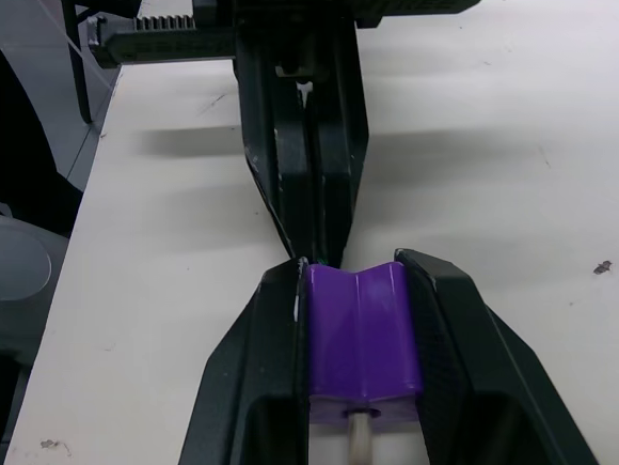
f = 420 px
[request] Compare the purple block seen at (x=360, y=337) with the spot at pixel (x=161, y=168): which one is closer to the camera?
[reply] purple block seen at (x=360, y=337)
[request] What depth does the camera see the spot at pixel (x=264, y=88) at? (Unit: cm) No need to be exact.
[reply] 11
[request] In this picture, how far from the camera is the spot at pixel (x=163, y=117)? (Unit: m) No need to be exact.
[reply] 0.17
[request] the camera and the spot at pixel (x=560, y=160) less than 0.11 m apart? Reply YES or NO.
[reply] NO
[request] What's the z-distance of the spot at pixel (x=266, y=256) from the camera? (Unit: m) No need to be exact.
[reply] 0.13
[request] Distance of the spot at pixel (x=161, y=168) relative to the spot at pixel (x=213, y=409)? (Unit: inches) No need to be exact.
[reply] 4
